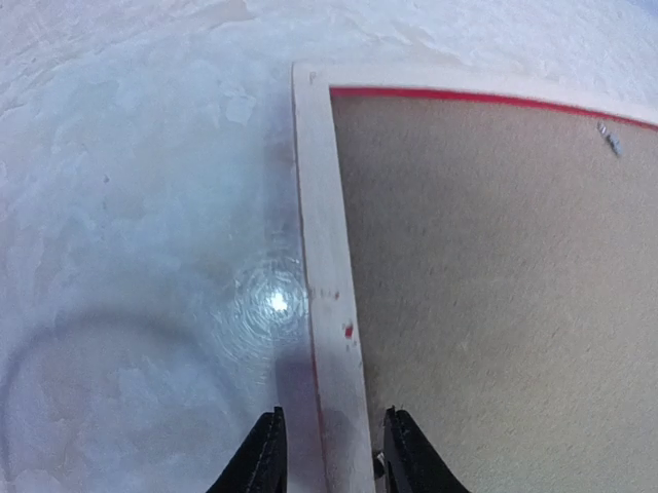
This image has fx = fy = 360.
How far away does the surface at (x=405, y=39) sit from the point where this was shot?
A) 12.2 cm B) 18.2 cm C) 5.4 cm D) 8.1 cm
B)

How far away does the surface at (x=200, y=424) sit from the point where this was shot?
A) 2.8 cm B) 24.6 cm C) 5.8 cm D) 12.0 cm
D)

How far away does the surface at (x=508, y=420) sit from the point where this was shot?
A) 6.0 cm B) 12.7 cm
B)

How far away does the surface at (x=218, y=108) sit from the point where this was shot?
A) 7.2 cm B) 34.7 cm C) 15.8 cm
C)

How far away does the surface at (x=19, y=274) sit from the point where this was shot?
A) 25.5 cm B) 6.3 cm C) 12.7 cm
C)

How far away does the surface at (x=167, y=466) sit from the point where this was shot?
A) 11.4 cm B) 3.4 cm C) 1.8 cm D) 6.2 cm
A)

